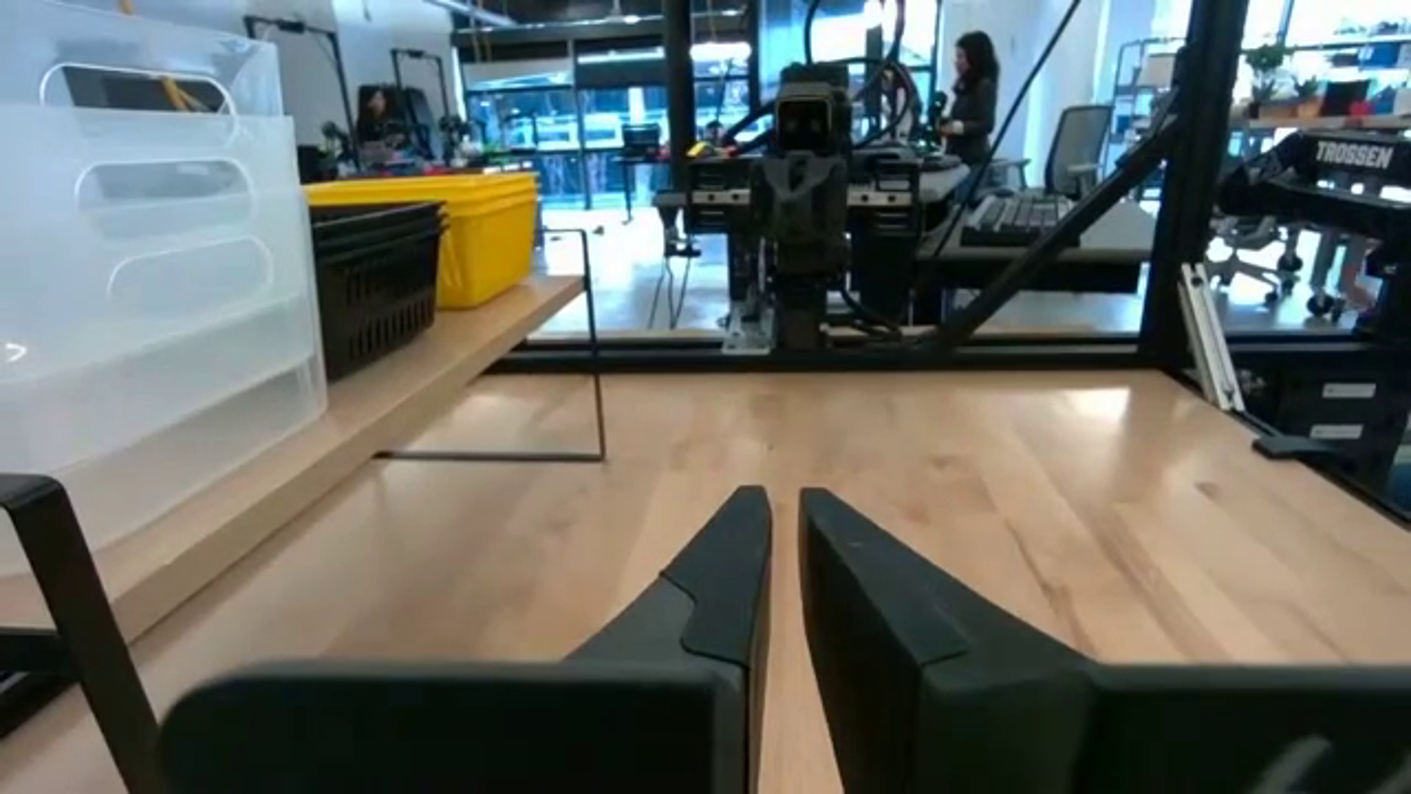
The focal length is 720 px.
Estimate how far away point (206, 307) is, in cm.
20.9
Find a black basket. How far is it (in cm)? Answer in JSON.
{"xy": [375, 239], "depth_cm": 31.2}
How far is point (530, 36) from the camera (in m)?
3.96
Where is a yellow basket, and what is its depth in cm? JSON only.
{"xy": [492, 199], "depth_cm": 43.3}
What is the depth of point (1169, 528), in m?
0.44
